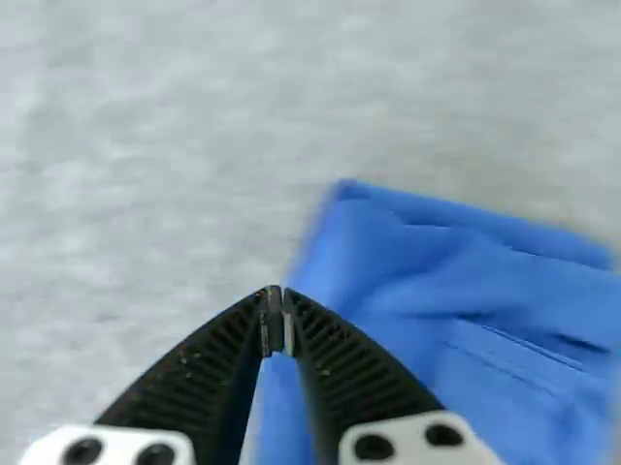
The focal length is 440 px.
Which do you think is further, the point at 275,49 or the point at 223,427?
the point at 275,49

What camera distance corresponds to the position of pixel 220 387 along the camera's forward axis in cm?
8.9

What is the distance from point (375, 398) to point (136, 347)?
0.163m

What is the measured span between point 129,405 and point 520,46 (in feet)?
0.786

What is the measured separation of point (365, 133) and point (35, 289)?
6.88 inches

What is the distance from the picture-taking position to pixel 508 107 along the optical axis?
229mm

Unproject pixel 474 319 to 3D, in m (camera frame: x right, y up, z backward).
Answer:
(0.083, -0.044, -0.210)

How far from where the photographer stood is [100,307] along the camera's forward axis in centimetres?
21.2

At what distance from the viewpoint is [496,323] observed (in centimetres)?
20.9

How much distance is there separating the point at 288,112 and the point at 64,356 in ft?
0.524

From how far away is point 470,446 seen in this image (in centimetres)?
7.2

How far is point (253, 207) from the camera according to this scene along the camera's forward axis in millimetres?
219

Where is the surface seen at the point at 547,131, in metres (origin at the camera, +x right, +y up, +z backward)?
(0.130, 0.050, -0.233)

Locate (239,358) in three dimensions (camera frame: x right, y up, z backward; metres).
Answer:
(-0.013, -0.029, -0.097)

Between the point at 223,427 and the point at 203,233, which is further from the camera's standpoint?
the point at 203,233

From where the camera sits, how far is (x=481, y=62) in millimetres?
225

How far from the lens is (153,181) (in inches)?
8.54

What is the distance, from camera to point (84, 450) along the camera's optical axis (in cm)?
7.3

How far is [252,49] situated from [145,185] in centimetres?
8.4
